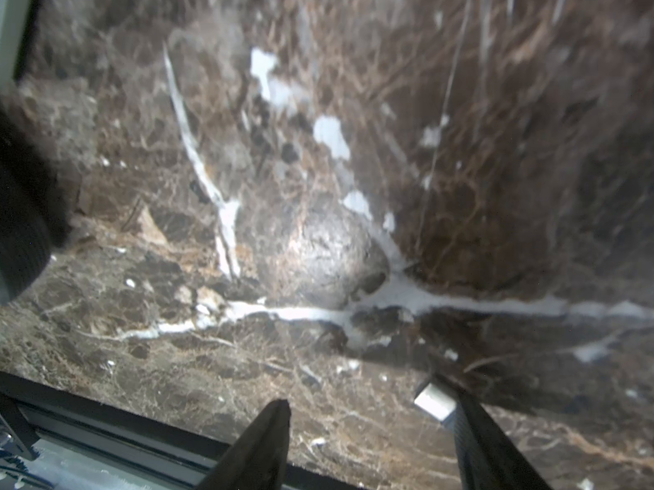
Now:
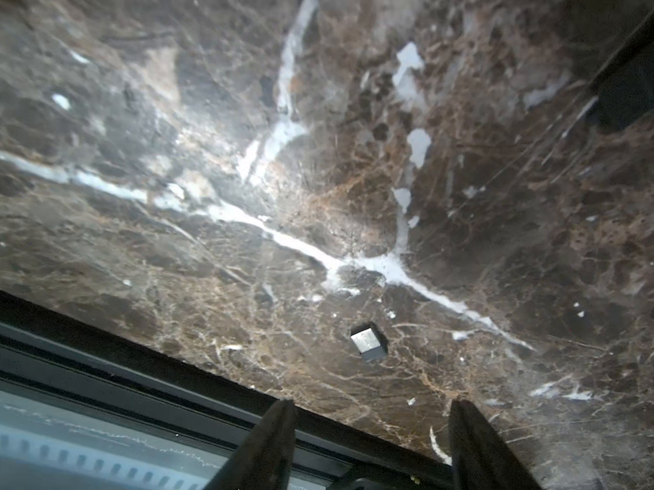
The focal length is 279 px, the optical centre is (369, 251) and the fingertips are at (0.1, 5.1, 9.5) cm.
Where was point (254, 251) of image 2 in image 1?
[275, 336]
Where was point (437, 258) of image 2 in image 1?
[454, 250]
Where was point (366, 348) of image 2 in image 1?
[444, 413]
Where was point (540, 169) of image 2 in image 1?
[513, 21]
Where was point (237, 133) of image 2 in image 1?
[204, 240]
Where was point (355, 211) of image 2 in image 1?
[322, 249]
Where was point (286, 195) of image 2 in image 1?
[263, 270]
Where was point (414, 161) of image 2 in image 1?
[338, 155]
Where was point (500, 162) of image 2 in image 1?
[441, 67]
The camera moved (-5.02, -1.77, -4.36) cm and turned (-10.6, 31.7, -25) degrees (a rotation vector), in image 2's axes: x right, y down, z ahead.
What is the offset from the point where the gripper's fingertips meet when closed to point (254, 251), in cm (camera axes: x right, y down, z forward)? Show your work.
In image 1: (275, 336)
Lens distortion: small
Corrected for the turn = (275, 336) rotated by (10.6, -31.7, 25) degrees = (11, 197)
Shift in x = 11 - 254 = -243 px
Pixels from centre = 11 - 369 = -358 px
Depth = (focal length * move right - pixels from centre * move ahead) / shift = (279 * (-5.02) - (-358) * (-4.36)) / (-243) = (-1400.58 - 1560.88) / (-243) = -2961.46 / (-243) = 12.2 cm
Right of the camera = (x - centre x) * depth / focal length = (254 - 369) * 12.2 / 279 = -5.0 cm
Down from the camera = (y - centre y) * depth / focal length = (251 - 251) * 12.2 / 279 = 0.0 cm
From the fingertips = (right, down, depth) - fingertips = (-5.0, 0.0, 12.2) - (0.1, 5.1, 9.5) = (-5.1, -5.1, 2.7) cm
Would closing now pinch that exact spot? no
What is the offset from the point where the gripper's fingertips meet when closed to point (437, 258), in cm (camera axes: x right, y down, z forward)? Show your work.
In image 1: (454, 250)
Lens distortion: small
Corrected for the turn = (454, 250) rotated by (10.6, -31.7, 25) degrees = (304, 201)
Shift in x = 304 - 437 = -133 px
Pixels from centre = 304 - 369 = -65 px
Depth = (focal length * move right - pixels from centre * move ahead) / shift = (279 * (-5.02) - (-65) * (-4.36)) / (-133) = (-1400.58 - 283.4) / (-133) = -1683.98 / (-133) = 12.7 cm
Right of the camera = (x - centre x) * depth / focal length = (437 - 369) * 12.7 / 279 = 3.1 cm
Down from the camera = (y - centre y) * depth / focal length = (258 - 251) * 12.7 / 279 = 0.3 cm
From the fingertips = (right, down, depth) - fingertips = (3.1, 0.3, 12.7) - (0.1, 5.1, 9.5) = (3.0, -4.8, 3.2) cm
Would closing now pinch that exact spot? no
